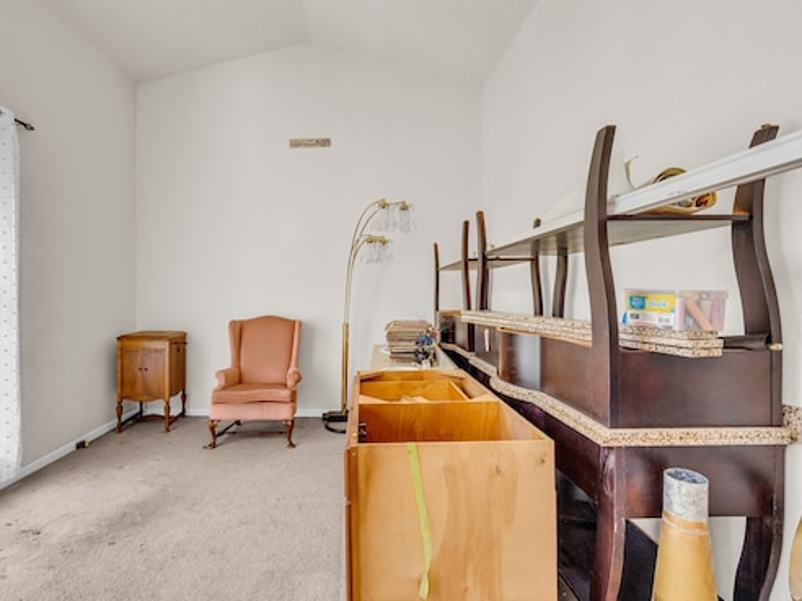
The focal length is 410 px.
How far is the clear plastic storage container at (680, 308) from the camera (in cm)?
120.9
